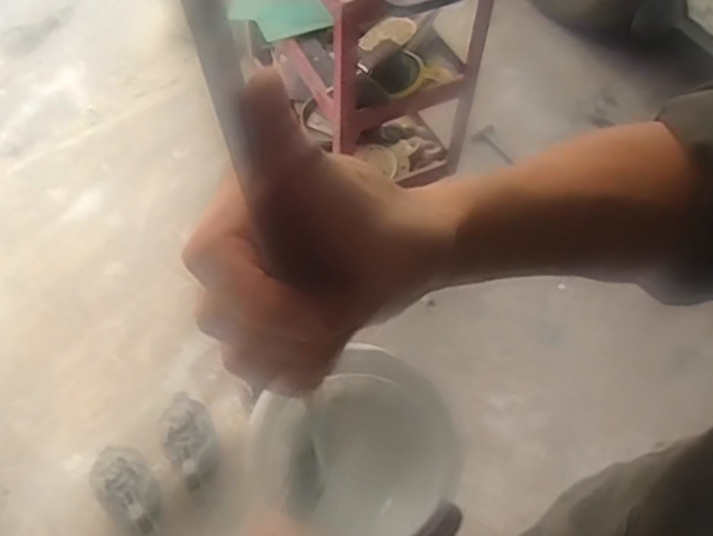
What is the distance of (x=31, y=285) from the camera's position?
155.6 cm

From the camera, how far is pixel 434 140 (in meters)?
1.72

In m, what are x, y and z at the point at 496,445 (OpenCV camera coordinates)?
(0.279, 0.348, 1.511)

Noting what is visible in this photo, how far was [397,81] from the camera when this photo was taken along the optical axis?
139.0cm

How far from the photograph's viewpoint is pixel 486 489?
4.598ft

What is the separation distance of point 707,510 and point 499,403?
1208mm

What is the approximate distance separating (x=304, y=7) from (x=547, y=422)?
3.436 feet

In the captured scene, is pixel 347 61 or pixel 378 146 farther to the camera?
pixel 378 146

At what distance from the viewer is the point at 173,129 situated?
1.97 metres

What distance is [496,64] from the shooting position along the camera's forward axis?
79.31 inches

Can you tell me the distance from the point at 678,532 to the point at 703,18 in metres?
1.69

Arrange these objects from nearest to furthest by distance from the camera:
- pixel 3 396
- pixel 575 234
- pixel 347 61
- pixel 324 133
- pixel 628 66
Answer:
pixel 575 234 < pixel 347 61 < pixel 3 396 < pixel 324 133 < pixel 628 66

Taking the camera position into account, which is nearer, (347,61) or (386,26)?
(347,61)

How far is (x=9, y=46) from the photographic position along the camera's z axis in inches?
82.50

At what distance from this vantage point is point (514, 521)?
1376 mm

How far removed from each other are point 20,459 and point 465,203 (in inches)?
55.69

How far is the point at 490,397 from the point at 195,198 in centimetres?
87.1

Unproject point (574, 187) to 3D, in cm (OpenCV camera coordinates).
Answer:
(9.9, -3.9, 32.3)

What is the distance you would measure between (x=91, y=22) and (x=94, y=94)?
1.455 ft

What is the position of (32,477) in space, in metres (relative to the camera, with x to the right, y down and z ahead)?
(-0.657, 0.412, 1.400)

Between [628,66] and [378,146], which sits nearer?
[378,146]

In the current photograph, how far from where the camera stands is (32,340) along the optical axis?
1.51 metres

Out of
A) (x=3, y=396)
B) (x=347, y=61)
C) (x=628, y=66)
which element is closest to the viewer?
(x=347, y=61)
